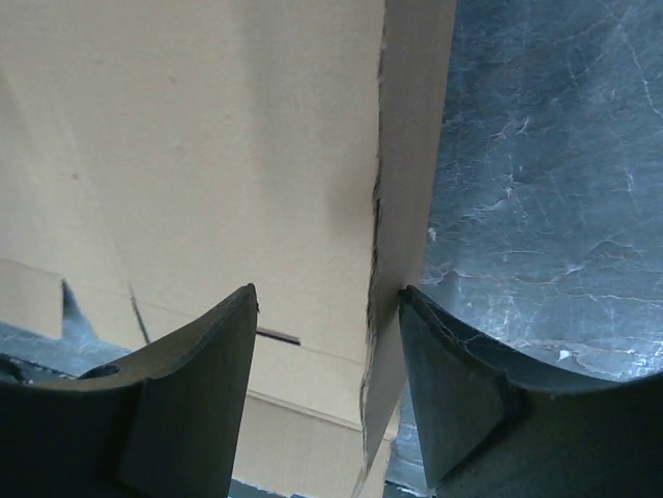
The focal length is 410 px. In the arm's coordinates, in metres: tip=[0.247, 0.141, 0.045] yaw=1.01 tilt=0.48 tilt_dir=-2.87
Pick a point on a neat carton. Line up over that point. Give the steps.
Neat carton: at (199, 149)
Spot straight below the gripper: (357, 244)
Gap right in the image ~ -0.075 m
Gap up in the image ~ 0.034 m
Image right, in the arm's axes = (cos(yaw), sin(yaw)) = (cos(1.01), sin(1.01)) = (0.532, 0.847)
Image up, in the arm's axes = (-sin(yaw), cos(yaw)) = (-0.847, 0.532)
Move = gap right * image right + gap up * image up = -0.075 * (0.532, 0.847) + 0.034 * (-0.847, 0.532) = (-0.069, -0.045) m
Target = tip + move = (0.247, 0.141) + (-0.069, -0.045) = (0.178, 0.096) m
Distance to move = sqrt((-0.069)**2 + (-0.045)**2) = 0.082 m
Already lined up (within 0.02 m)? 0.082 >= 0.02, so no
